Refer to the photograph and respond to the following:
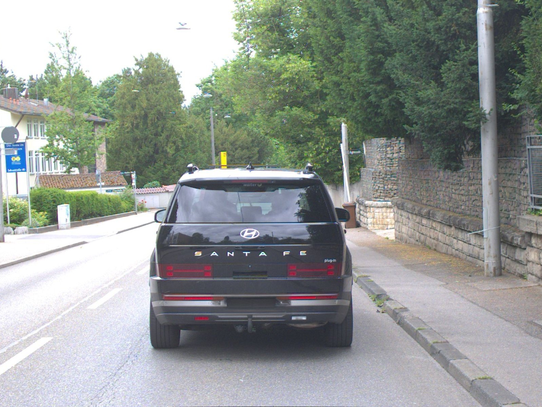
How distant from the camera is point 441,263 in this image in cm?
2103

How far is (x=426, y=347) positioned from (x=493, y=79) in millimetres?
6223

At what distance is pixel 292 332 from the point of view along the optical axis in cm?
992

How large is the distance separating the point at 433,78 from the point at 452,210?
4646 millimetres

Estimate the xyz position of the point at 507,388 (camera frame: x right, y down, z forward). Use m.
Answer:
(1.71, 1.32, 8.38)

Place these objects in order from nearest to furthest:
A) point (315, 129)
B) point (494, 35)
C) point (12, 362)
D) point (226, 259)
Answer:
1. point (226, 259)
2. point (12, 362)
3. point (494, 35)
4. point (315, 129)

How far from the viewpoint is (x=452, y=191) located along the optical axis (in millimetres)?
23460

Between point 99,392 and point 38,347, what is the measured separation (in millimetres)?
2802

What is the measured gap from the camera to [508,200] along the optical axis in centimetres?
1678

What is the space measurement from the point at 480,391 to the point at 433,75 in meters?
11.8

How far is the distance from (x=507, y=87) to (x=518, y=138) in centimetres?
114

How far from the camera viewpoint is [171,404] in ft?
27.6

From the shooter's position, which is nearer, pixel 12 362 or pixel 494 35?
pixel 12 362

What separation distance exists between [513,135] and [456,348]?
8730 mm

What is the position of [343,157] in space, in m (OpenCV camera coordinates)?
(3.18, -1.98, 50.78)

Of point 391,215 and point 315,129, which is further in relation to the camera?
point 315,129

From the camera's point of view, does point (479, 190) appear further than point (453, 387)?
Yes

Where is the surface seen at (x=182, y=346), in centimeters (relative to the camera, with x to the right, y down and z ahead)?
(-80, 129, 1059)

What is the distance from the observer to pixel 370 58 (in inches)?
856

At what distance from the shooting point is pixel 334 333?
10.4 m

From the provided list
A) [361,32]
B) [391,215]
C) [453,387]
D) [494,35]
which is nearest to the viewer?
[453,387]

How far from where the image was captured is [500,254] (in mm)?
16544

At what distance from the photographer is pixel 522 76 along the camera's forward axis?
699 inches
